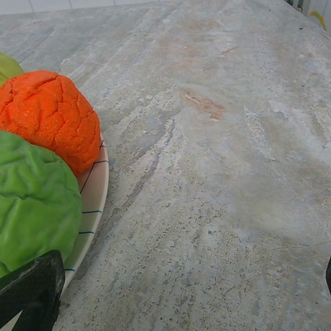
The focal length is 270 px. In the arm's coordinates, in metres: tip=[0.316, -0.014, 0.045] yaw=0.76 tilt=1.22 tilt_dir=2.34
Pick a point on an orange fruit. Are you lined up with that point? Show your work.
Orange fruit: pixel (43, 117)
Where the gripper would land if it went straight down: (197, 301)
Offset right in the image ≈ -0.072 m
Offset up in the image ≈ 0.064 m
Image right, in the arm's axes = (cos(yaw), sin(yaw)) = (cos(0.76), sin(0.76)) = (0.725, 0.689)
Image up, in the arm's axes = (-sin(yaw), cos(yaw)) = (-0.689, 0.725)
Move = offset right · image right + offset up · image up = -0.072 · (0.725, 0.689) + 0.064 · (-0.689, 0.725) = (-0.096, -0.003) m
Goal = tip + move = (0.316, -0.014) + (-0.096, -0.003) = (0.220, -0.017) m
Distance to move = √((-0.096)² + (-0.003)²) = 0.096 m
Lined up (within 0.02 m)? 0.096 ≥ 0.02, so no
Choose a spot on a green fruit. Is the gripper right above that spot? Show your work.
Green fruit: pixel (15, 200)
Where the gripper would land if it went straight down: (197, 301)
Offset right in the image ≈ -0.059 m
Offset up in the image ≈ 0.012 m
Image right, in the arm's axes = (cos(yaw), sin(yaw)) = (cos(0.76), sin(0.76)) = (0.725, 0.689)
Image up, in the arm's axes = (-sin(yaw), cos(yaw)) = (-0.689, 0.725)
Move = offset right · image right + offset up · image up = -0.059 · (0.725, 0.689) + 0.012 · (-0.689, 0.725) = (-0.051, -0.032) m
Goal = tip + move = (0.316, -0.014) + (-0.051, -0.032) = (0.265, -0.046) m
Distance to move = √((-0.051)² + (-0.032)²) = 0.060 m
Lined up (within 0.02 m)? 0.060 ≥ 0.02, so no
